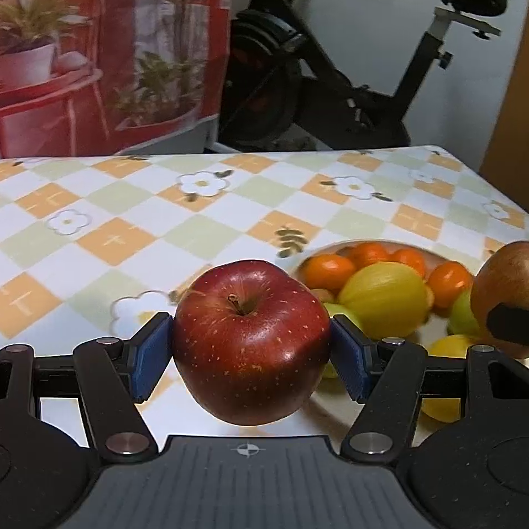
Working left-to-right across the frame, which of the bright red apple and the yellow fruit at 385,301 gets handled last, the yellow fruit at 385,301 or the bright red apple?

the yellow fruit

Dragging the mouse pointer from the bright red apple to the yellow fruit at 385,301 in this image, which way would it move, right or left?

right

Imagine walking toward the camera from a point far beyond both objects along its line of sight. Which would you reach second, the yellow fruit at 385,301 or the bright red apple?

the bright red apple

